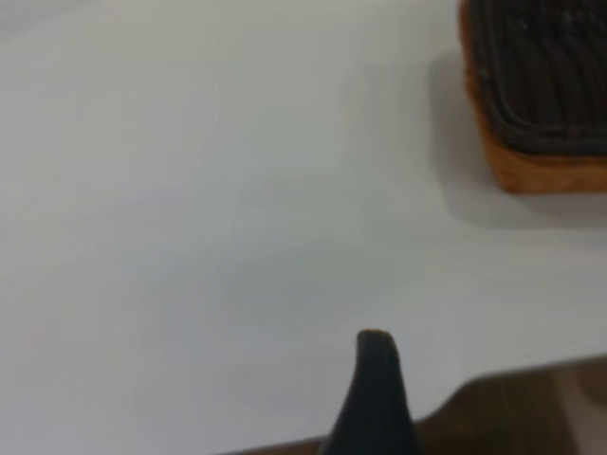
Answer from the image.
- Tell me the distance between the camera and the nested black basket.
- 53.7 centimetres.
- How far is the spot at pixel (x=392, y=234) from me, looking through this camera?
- 51.8 centimetres.
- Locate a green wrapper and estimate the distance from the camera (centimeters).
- I can't find the green wrapper in this picture.
